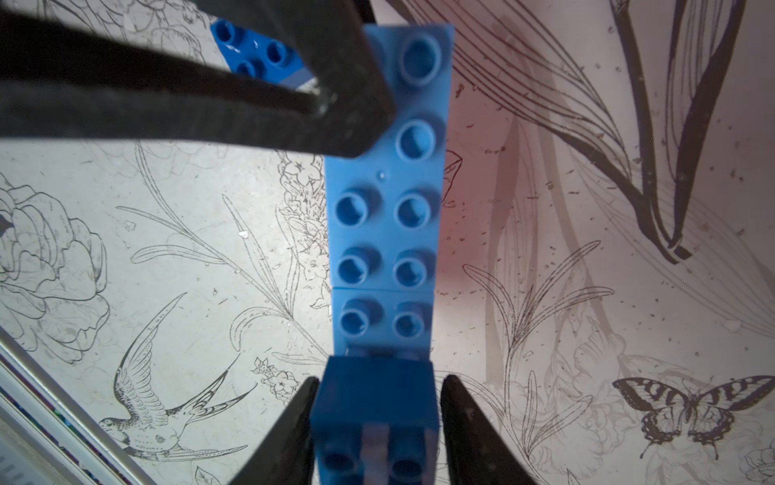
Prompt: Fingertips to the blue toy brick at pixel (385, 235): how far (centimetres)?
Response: approx. 6 cm

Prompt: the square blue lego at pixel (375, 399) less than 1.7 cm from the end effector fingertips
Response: no

